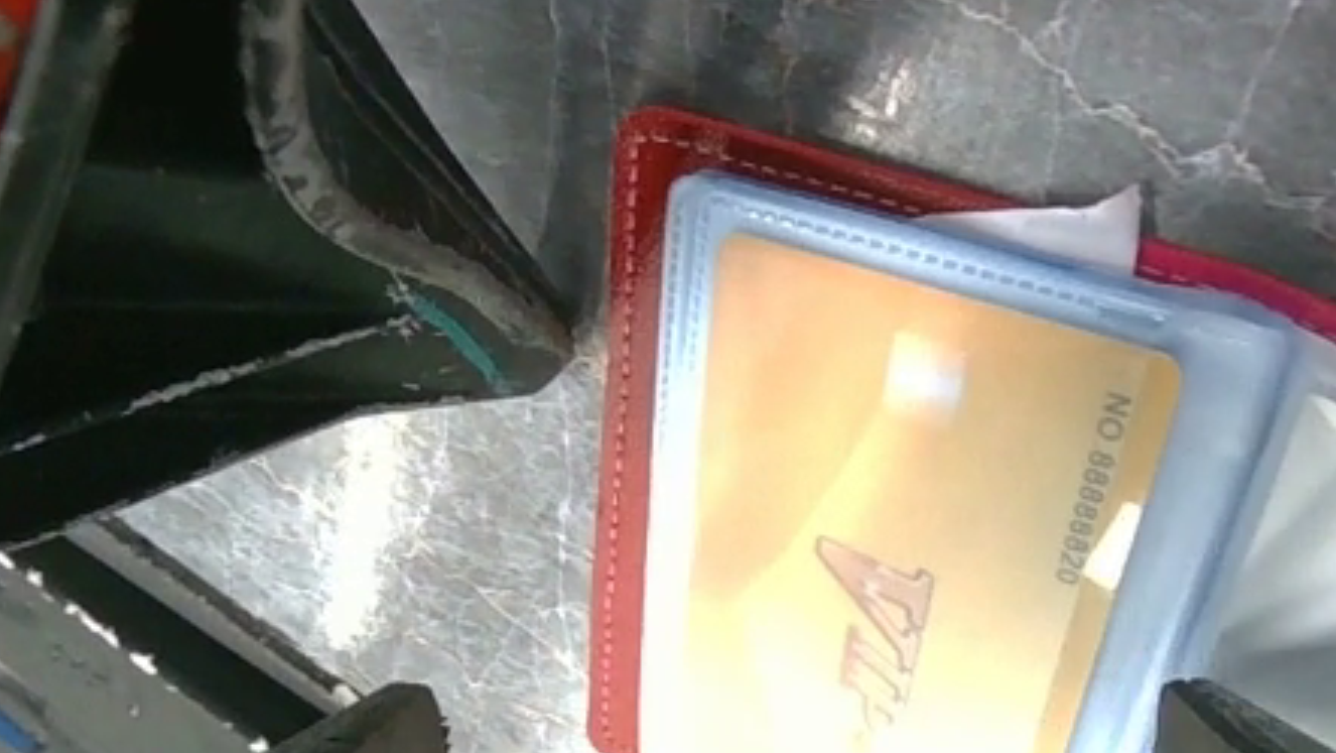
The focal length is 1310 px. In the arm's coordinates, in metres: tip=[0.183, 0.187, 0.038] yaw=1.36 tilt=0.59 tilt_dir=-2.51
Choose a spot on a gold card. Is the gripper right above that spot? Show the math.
Gold card: pixel (935, 424)
Going straight down, the gripper lands at: (878, 618)
Gap right in the picture ≈ 0.007 m
Gap up in the picture ≈ 0.028 m
Picture right, in the arm's axes = (cos(yaw), sin(yaw)) = (cos(1.36), sin(1.36)) = (0.209, 0.978)
Picture up, in the arm's axes = (-sin(yaw), cos(yaw)) = (-0.978, 0.209)
Move = gap right × picture right + gap up × picture up = 0.007 × (0.209, 0.978) + 0.028 × (-0.978, 0.209) = (-0.026, 0.013) m
Goal = tip + move = (0.183, 0.187) + (-0.026, 0.013) = (0.157, 0.200) m
Length of the move = √((-0.026)² + 0.013²) = 0.029 m
Lined up (within 0.02 m)? 0.029 ≥ 0.02, so no
